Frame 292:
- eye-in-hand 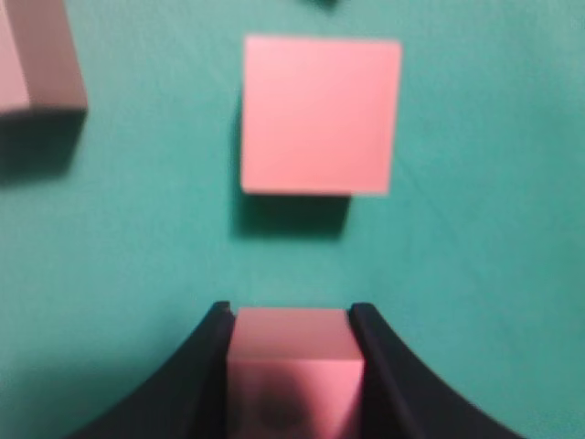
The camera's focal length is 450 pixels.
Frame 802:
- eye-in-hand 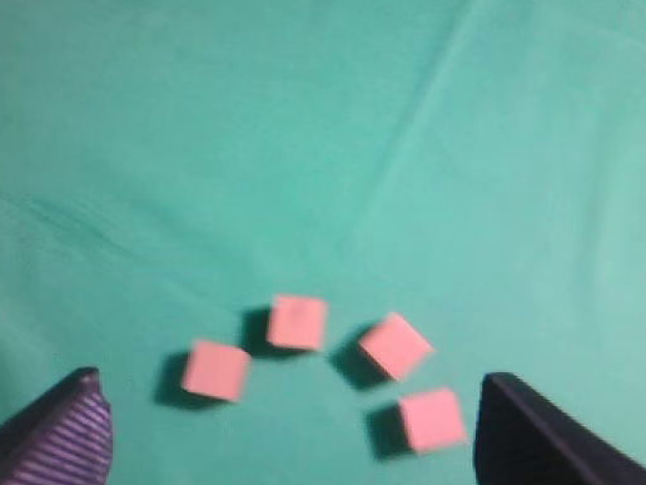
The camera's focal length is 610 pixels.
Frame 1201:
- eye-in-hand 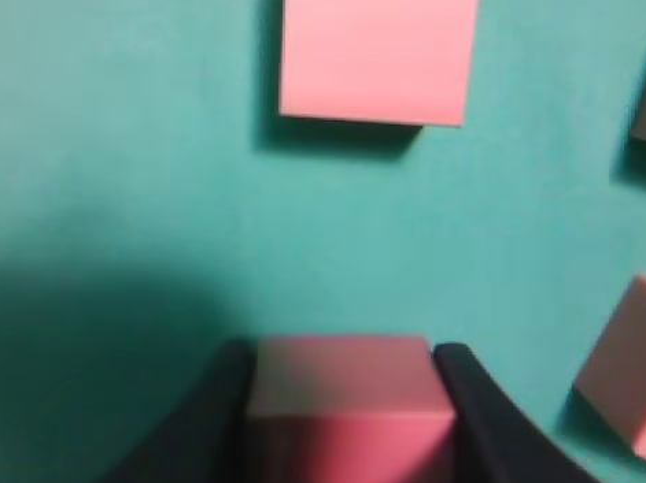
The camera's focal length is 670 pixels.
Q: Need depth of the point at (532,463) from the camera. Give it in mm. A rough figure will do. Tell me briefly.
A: Depth: 78 millimeters.
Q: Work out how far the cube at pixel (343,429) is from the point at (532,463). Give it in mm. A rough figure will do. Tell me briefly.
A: Around 28 millimeters.
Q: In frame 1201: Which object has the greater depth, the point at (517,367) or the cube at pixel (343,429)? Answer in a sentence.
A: The point at (517,367) is deeper.
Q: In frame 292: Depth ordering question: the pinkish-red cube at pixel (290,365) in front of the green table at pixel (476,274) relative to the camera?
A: Yes
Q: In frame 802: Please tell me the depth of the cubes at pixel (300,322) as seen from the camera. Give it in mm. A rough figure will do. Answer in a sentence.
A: It's 372 millimeters away.
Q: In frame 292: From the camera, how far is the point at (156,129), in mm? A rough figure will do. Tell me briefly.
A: Roughly 116 millimeters from the viewpoint.
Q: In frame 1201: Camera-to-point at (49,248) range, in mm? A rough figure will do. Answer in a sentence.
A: I'd say 152 millimeters.
